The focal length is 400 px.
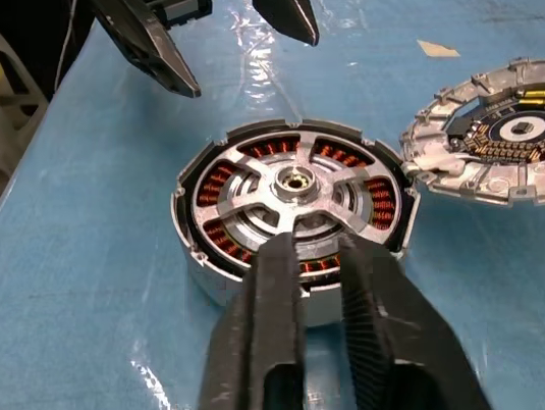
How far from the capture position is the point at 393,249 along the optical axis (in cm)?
13.9

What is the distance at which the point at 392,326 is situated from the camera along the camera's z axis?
0.065 m

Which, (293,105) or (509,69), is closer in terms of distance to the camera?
(509,69)

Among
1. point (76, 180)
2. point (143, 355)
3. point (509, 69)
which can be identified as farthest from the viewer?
point (76, 180)

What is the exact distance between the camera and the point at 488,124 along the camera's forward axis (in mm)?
167

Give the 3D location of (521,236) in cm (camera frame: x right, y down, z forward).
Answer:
(11.1, 1.4, 18.0)

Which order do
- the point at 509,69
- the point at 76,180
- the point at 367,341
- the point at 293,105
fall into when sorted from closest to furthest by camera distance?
the point at 367,341 < the point at 509,69 < the point at 76,180 < the point at 293,105

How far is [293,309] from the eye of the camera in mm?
69

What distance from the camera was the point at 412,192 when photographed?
153 mm

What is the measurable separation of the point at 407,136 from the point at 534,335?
91mm

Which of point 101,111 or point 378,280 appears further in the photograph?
point 101,111

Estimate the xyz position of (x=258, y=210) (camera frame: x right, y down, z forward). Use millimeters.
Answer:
(-5, 2, 151)

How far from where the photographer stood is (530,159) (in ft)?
0.469

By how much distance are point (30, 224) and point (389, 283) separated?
0.188 m

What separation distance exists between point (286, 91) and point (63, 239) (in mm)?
168

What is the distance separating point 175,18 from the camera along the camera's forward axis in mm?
207

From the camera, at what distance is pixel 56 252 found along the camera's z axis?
0.186 metres

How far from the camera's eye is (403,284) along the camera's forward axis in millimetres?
76

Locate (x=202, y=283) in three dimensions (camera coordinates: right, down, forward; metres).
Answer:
(-0.025, 0.028, 0.145)

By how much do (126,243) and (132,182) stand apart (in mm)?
42

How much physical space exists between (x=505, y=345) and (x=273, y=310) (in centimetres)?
11.7

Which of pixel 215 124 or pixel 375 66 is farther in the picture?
pixel 375 66

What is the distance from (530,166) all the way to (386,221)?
51 mm
